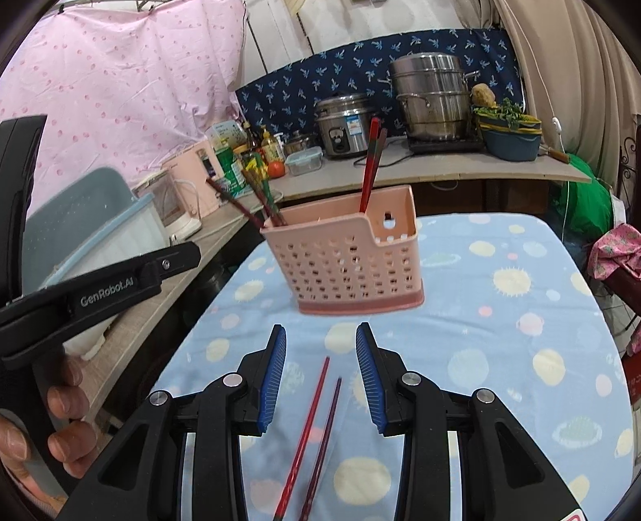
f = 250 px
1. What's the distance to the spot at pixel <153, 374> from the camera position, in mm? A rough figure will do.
596 millimetres
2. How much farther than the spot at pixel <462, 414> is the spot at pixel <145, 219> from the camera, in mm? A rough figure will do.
388 millimetres
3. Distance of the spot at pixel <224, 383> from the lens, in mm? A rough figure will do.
72 millimetres
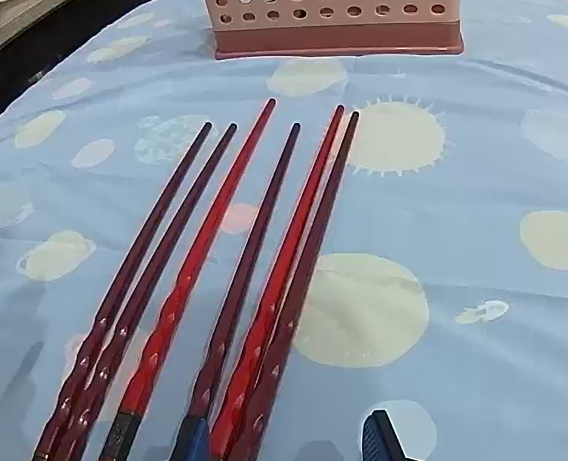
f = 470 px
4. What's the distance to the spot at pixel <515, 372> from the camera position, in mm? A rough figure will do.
140 millimetres
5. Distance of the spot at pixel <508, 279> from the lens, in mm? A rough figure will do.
167 millimetres
